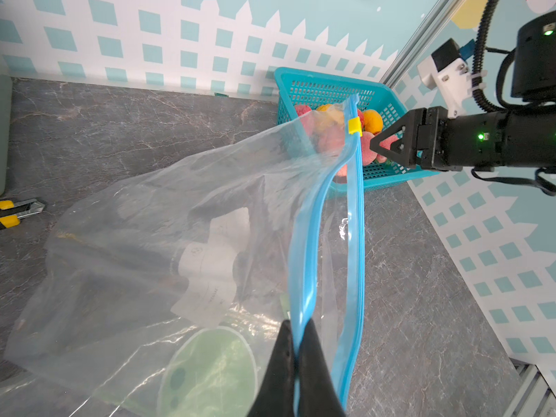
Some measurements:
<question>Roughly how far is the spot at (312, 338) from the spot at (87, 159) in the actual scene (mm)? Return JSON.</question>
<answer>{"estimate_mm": 399}</answer>
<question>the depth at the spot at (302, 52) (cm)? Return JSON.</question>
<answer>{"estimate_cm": 52.5}</answer>
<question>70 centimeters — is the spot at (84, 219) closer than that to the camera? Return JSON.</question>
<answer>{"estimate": true}</answer>
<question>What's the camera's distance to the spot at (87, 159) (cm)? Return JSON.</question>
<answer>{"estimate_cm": 34.8}</answer>
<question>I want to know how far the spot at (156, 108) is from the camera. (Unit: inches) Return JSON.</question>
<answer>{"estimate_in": 16.8}</answer>
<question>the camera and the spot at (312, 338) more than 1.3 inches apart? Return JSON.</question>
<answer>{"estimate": true}</answer>
